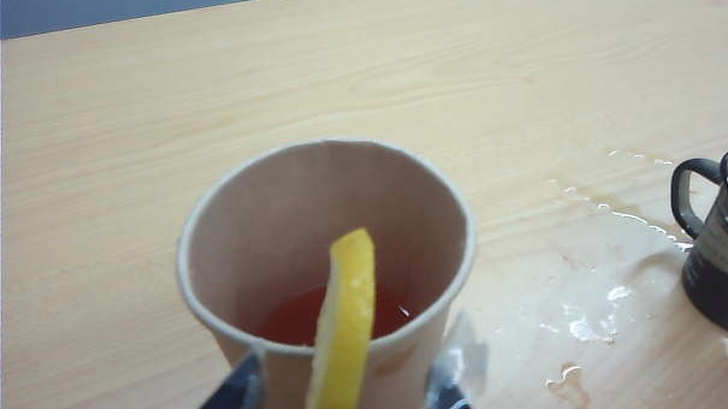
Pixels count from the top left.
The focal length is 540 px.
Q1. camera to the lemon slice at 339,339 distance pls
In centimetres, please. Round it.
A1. 9

